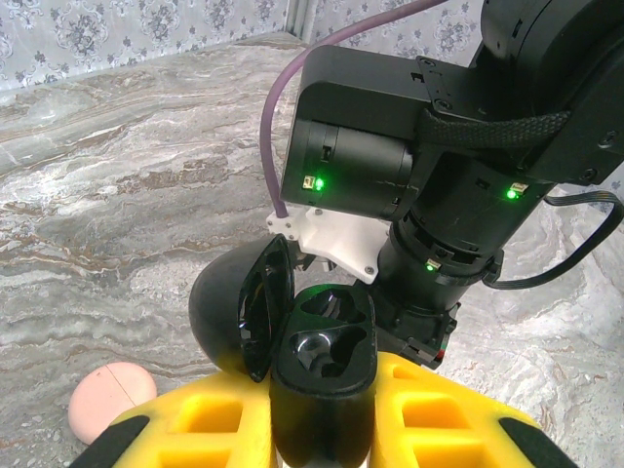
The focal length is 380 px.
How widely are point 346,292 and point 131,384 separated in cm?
20.7

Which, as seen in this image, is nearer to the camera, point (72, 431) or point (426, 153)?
point (426, 153)

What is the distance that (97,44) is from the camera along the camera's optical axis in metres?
0.49

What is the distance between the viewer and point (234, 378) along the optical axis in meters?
0.07

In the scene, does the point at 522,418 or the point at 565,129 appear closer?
the point at 522,418

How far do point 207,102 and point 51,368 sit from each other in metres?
0.37

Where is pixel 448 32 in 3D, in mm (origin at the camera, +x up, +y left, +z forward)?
(350, -239, 658)

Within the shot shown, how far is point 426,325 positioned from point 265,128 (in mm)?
135

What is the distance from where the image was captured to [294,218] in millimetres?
231

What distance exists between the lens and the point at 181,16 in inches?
22.59

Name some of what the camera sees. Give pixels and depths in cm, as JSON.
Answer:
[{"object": "open case", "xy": [322, 351], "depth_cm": 7.8}]

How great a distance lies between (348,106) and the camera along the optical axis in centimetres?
14.5

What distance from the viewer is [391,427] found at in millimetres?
62

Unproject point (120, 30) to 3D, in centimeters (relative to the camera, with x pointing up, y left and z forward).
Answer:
(27.3, 25.5, 50.9)

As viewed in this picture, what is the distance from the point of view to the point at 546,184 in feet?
0.49

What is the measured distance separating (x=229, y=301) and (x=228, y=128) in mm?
450

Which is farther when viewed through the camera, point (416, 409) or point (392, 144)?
point (392, 144)

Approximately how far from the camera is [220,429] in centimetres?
7.1
